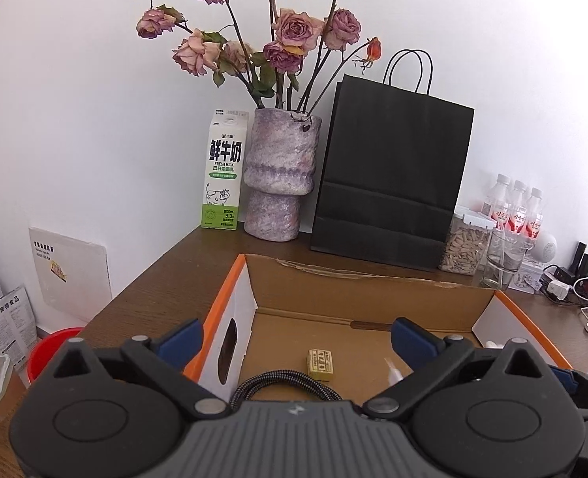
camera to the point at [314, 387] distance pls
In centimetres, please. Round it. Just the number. 22
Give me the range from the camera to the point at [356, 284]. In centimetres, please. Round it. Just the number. 32
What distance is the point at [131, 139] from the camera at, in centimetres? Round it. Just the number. 63
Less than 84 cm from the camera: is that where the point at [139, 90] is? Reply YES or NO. YES.
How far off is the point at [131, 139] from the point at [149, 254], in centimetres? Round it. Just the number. 31
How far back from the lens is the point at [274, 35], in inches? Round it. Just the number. 15
